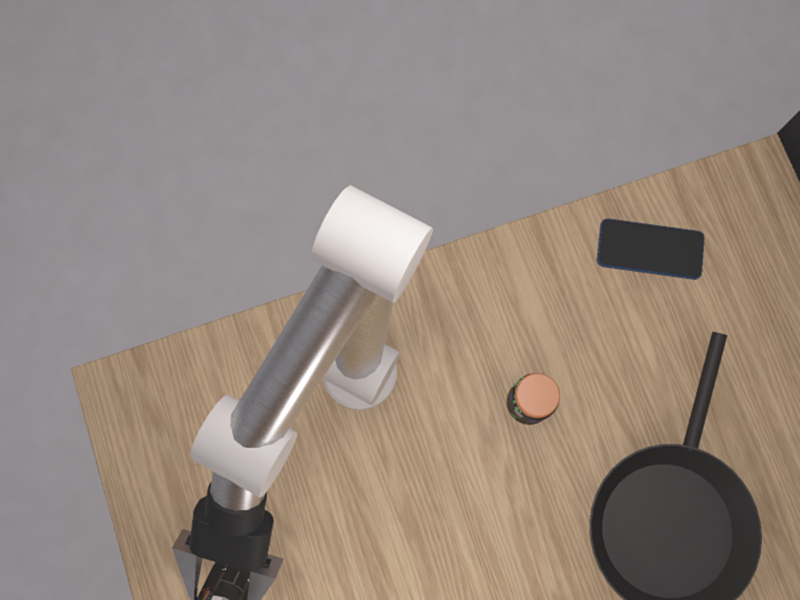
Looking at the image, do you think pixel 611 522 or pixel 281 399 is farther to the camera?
pixel 611 522

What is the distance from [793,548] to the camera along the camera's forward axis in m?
1.34

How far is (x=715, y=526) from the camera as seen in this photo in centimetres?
133.9

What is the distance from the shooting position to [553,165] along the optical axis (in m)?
2.31

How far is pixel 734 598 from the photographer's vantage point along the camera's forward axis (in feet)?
4.19

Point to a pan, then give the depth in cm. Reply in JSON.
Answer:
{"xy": [677, 516], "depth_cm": 134.1}

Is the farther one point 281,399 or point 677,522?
point 677,522

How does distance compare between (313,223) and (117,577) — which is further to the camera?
(313,223)

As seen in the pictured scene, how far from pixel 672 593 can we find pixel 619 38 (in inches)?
60.34

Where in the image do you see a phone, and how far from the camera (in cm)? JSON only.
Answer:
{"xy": [650, 249], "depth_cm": 142.4}

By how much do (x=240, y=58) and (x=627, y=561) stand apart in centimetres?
161.0

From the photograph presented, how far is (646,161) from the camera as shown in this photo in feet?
7.60

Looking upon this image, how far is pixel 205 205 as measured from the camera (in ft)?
7.50

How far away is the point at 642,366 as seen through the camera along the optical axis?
1.39 metres

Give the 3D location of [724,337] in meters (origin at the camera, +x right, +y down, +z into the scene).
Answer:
(0.461, 0.053, 1.328)

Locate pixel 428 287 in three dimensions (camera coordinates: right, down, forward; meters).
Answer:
(0.043, -0.019, 1.418)

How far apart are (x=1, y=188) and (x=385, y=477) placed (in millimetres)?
1442

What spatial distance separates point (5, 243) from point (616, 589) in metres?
1.68

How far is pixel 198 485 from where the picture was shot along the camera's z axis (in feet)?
4.44
